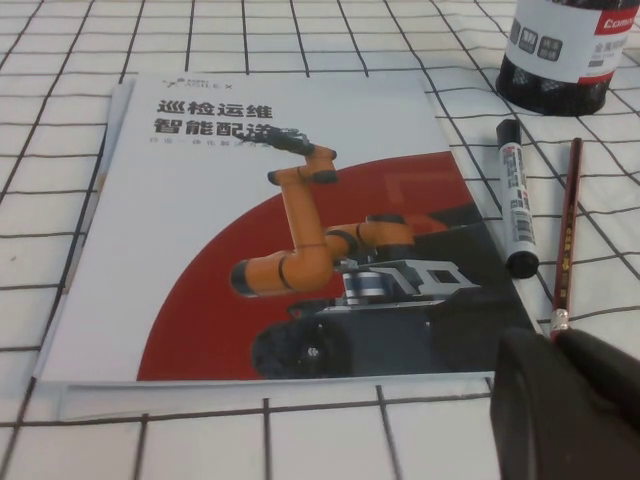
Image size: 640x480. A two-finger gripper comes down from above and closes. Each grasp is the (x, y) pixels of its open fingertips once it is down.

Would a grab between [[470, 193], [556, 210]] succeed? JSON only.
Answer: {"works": true}

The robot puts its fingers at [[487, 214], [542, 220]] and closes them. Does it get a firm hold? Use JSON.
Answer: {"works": true}

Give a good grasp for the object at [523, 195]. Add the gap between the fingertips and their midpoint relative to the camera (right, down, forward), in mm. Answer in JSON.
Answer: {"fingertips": [[481, 186], [542, 194]], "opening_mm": 35, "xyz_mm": [118, -34, 363]}

